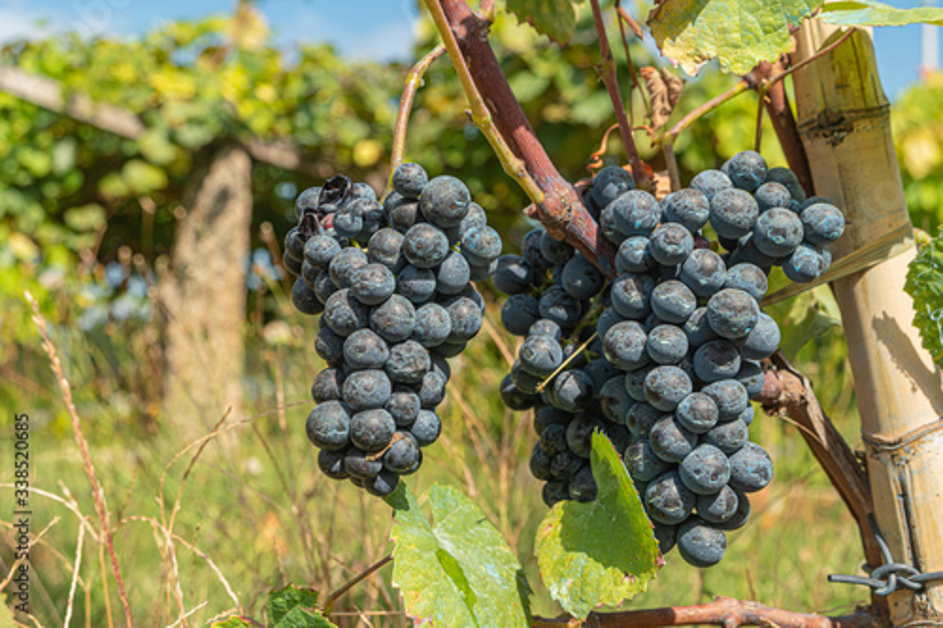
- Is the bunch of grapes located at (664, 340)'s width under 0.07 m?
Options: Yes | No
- No
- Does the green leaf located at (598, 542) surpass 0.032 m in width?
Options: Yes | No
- Yes
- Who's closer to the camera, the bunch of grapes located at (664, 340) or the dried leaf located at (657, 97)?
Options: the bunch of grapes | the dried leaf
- the bunch of grapes
